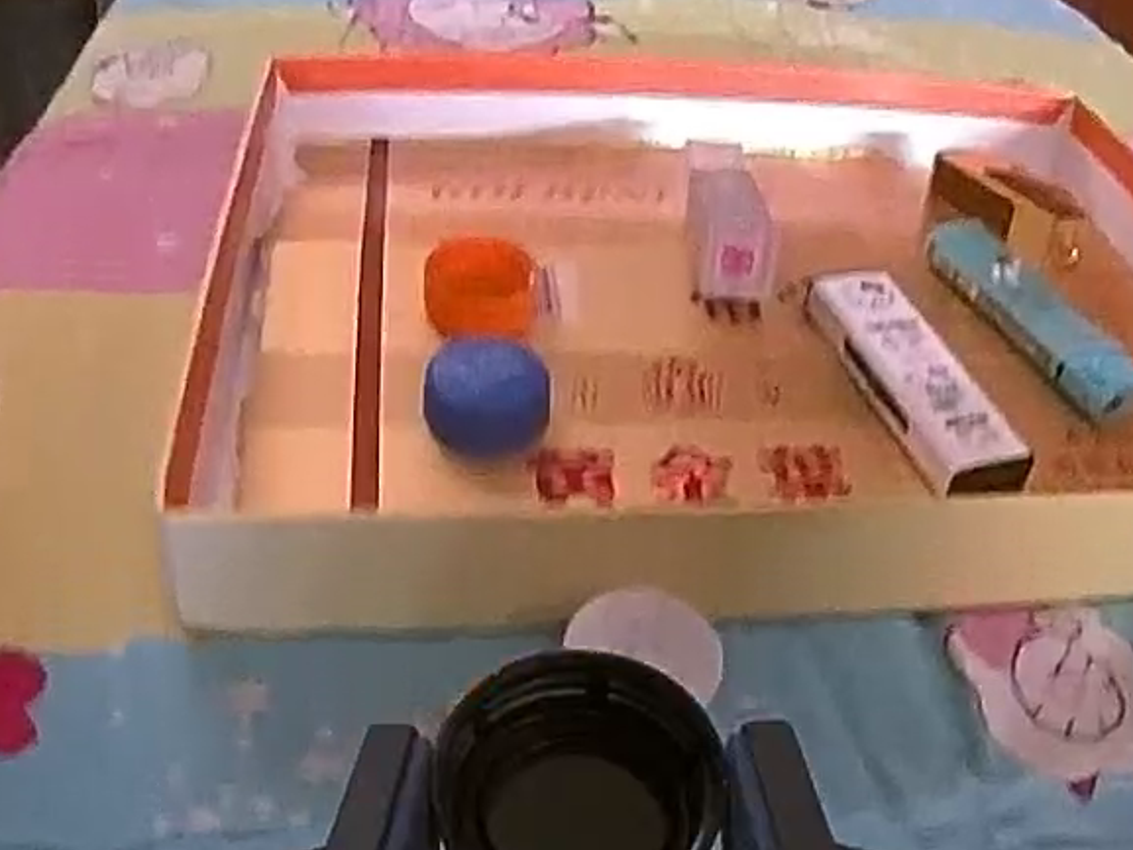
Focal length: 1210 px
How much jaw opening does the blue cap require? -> ~0.029 m
